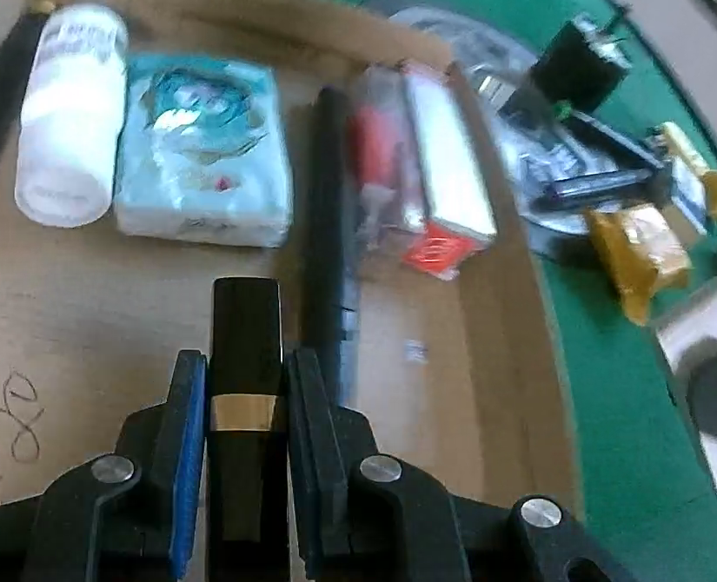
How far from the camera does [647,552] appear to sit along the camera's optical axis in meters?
0.186

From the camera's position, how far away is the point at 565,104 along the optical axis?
32.0 cm

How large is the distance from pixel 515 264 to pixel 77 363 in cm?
14.2

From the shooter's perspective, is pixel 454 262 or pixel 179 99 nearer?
pixel 179 99

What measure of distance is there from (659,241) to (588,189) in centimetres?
5.0

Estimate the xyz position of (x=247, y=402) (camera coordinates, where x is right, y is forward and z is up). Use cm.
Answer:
(-2.1, 10.1, -2.2)

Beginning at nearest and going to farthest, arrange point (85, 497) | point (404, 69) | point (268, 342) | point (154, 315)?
point (85, 497) < point (268, 342) < point (154, 315) < point (404, 69)

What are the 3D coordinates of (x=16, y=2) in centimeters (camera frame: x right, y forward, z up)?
(-12.1, 14.4, 10.6)

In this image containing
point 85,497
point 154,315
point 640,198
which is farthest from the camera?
point 640,198

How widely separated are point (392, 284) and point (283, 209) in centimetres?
4.8

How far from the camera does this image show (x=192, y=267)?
14.8cm

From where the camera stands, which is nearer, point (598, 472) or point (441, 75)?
point (598, 472)

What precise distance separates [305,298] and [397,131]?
75 millimetres

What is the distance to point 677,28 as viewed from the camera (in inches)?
46.01

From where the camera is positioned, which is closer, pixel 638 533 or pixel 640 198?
pixel 638 533

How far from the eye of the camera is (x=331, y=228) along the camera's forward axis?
16.2cm

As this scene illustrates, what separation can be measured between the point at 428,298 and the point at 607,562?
0.416 feet

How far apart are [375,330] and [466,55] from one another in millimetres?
216

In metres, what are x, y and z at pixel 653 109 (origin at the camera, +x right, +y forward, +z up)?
(0.306, 0.455, 0.165)

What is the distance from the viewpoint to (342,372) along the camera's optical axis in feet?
0.463

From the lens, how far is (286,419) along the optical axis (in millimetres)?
102

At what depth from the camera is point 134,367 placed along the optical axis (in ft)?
0.417

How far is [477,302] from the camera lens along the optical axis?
189 millimetres
